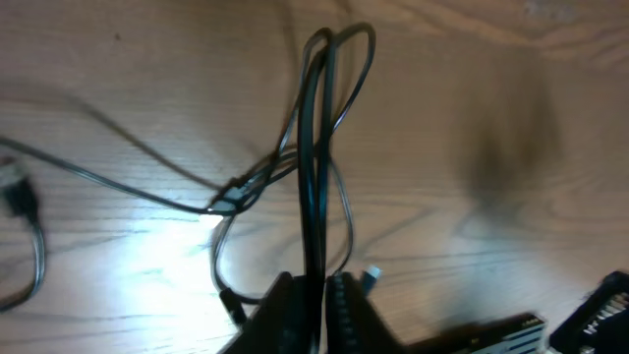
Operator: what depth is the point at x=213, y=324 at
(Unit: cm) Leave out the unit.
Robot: 29.0
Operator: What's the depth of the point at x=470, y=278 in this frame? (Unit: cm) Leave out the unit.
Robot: 42.1
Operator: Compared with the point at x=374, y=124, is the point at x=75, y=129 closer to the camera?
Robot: yes
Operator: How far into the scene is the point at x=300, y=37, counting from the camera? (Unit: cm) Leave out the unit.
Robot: 25.0
